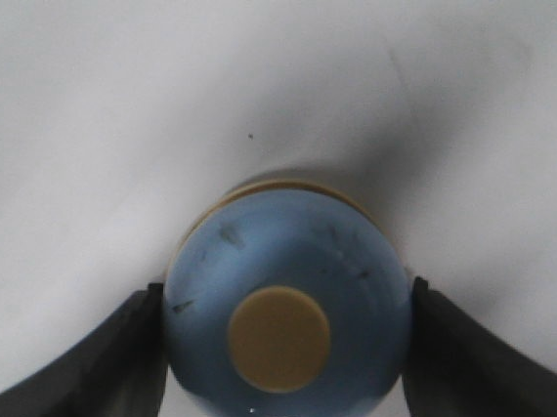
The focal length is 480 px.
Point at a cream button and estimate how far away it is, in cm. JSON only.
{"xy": [278, 338], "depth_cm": 9.1}
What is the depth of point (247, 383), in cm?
9.4
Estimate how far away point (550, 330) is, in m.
0.130
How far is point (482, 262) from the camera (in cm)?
13.1
